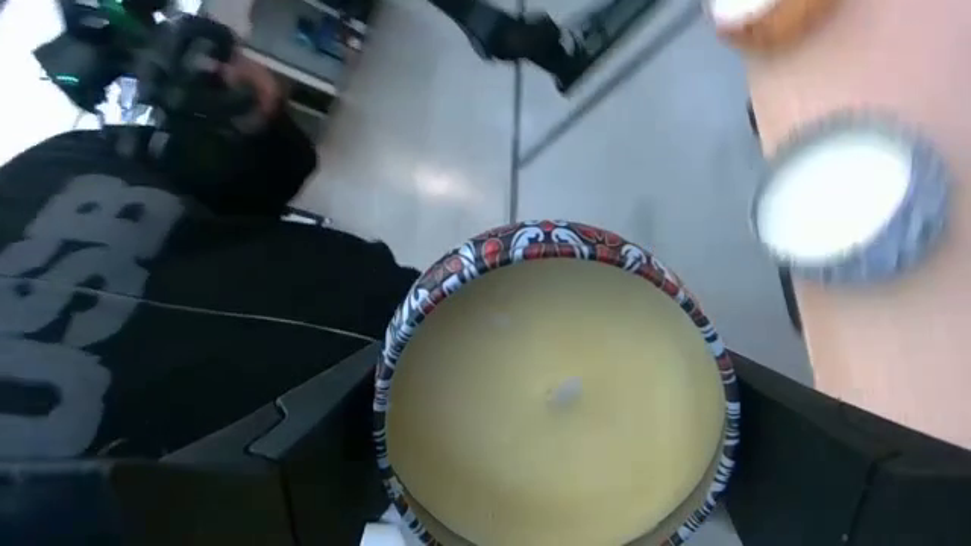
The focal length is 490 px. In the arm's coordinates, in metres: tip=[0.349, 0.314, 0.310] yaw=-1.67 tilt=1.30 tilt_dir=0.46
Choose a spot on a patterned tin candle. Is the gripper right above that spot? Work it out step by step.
Patterned tin candle: at (557, 393)
Where the gripper would land: (908, 447)
Error right in the picture ≈ 0.013 m (measured parallel to the ground, though from here the point appears left of the landing spot)
Error up in the picture ≈ -0.013 m (measured parallel to the ground, though from here the point appears above the landing spot)
Picture right, in the arm's axes = (cos(yaw), sin(yaw)) = (cos(-1.67), sin(-1.67)) = (-0.099, -0.995)
Picture up, in the arm's axes = (-sin(yaw), cos(yaw)) = (0.995, -0.099)
Move = error right × picture right + error up × picture up = 0.013 × (-0.099, -0.995) + (-0.013) × (0.995, -0.099) = (-0.014, -0.012) m
Target = tip + move = (0.349, 0.314) + (-0.014, -0.012) = (0.335, 0.302) m
Distance to move = √((-0.014)² + (-0.012)²) = 0.018 m
Lined up (within 0.02 m)? 0.018 < 0.02, so yes
